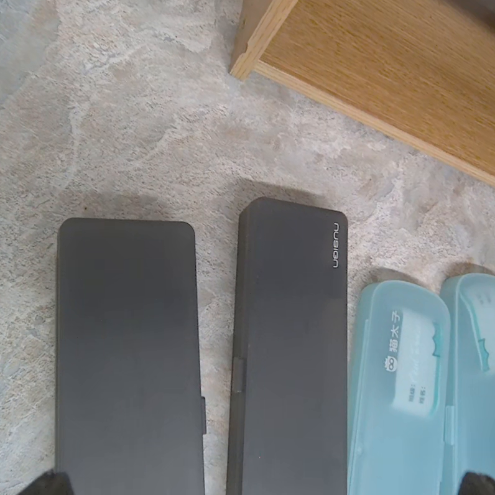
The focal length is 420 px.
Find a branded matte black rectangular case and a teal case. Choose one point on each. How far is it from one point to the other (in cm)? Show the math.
Branded matte black rectangular case: at (285, 474), depth ≈ 23.1 cm
Teal case: at (484, 378), depth ≈ 31.1 cm
Offset in the image plane ≈ 15.4 cm
Depth offset = 31.1 − 23.1 = 8.0 cm
Distance = √(offset in the image plane² + depth offset²) = √(15.4² + 8.0²) = 17.4 cm
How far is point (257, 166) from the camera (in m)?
0.28
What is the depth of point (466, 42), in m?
0.35
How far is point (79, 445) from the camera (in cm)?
19.3
